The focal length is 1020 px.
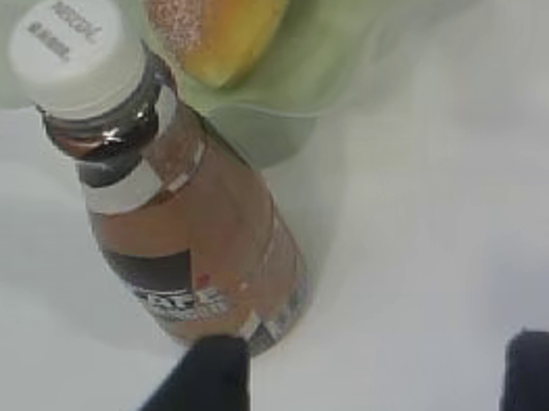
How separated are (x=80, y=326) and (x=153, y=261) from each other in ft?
0.346

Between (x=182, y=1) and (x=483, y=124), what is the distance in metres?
0.132

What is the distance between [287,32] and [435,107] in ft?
0.251

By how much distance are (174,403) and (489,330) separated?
284 millimetres

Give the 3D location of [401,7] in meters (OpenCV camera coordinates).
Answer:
(0.055, -0.085, 0.434)

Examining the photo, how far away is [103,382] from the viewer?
401 millimetres

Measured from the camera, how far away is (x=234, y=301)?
0.346m

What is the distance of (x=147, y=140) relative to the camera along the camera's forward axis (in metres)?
0.287

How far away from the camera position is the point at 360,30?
448mm

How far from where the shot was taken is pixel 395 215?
404 millimetres

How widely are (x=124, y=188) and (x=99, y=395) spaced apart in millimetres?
127

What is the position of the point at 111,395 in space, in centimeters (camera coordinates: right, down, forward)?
(-6.0, 7.1, 39.7)

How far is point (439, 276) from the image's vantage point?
386mm

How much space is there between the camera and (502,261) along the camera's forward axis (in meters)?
0.382

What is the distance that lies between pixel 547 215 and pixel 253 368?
125 millimetres

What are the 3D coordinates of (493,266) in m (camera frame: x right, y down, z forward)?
(0.082, 0.023, 0.383)

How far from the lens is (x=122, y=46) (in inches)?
10.44

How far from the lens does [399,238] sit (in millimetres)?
398
